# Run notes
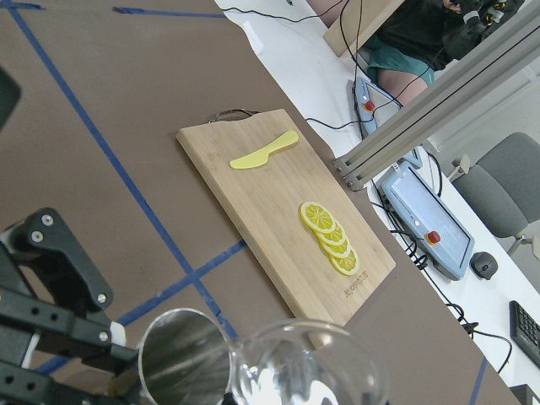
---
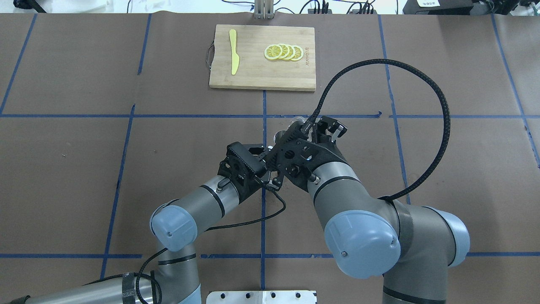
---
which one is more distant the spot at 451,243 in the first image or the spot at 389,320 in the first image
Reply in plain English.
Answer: The farther one is the spot at 451,243 in the first image.
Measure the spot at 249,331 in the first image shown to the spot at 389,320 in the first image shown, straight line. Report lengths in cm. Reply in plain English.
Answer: Roughly 25.5cm in a straight line.
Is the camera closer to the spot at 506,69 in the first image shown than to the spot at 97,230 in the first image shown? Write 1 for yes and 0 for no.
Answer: 0
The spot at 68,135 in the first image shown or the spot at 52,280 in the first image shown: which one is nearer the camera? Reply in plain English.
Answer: The spot at 52,280 in the first image shown is nearer.
